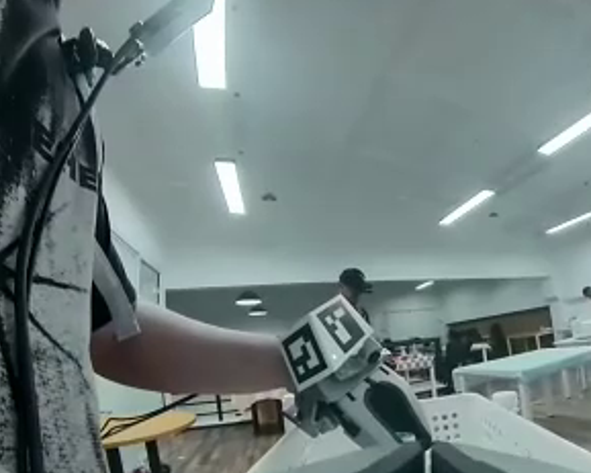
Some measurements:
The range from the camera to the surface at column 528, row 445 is 189 mm.
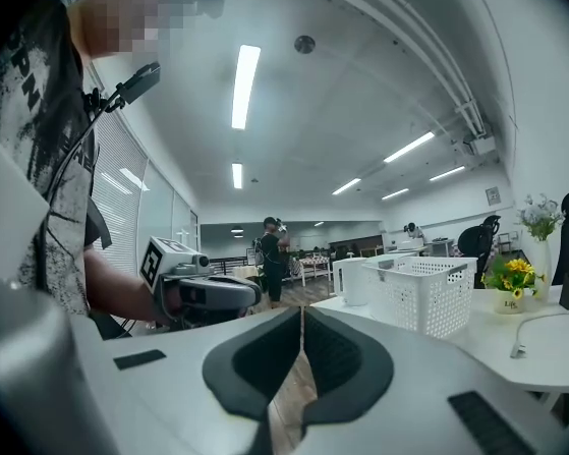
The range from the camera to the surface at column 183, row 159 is 3267 mm.
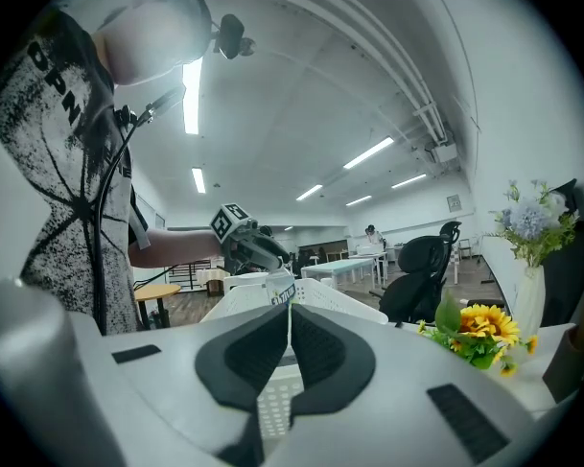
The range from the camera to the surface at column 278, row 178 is 4882 mm.
